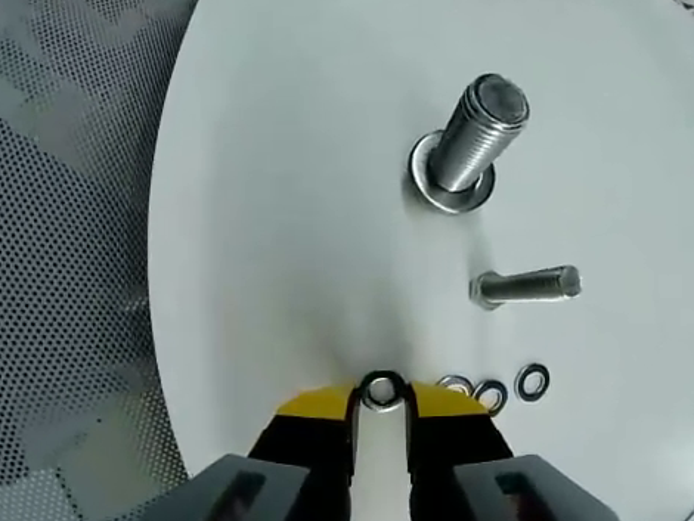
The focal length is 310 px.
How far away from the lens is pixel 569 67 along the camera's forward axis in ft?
0.469

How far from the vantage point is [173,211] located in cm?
13.8

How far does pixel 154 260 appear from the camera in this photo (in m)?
0.136

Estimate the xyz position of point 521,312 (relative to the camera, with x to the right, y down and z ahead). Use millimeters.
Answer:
(80, 25, 127)

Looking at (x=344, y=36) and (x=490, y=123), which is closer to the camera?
(x=490, y=123)

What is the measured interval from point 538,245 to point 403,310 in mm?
73

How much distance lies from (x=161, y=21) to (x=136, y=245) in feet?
0.559

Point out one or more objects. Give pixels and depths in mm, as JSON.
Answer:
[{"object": "washer", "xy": [381, 390], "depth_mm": 125}, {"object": "upright threaded stud", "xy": [471, 145], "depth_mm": 85}]

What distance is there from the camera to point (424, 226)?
0.437 feet

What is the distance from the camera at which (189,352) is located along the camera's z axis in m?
0.130

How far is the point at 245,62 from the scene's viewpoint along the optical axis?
149 mm

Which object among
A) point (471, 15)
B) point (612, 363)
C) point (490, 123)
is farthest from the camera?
point (471, 15)

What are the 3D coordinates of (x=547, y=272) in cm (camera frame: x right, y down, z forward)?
(6.0, 0.4, 8.1)

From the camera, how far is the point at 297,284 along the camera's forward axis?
5.21 inches

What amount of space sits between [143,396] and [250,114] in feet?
0.544

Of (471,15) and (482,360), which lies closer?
(482,360)

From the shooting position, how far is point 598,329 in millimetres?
124

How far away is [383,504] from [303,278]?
0.119m
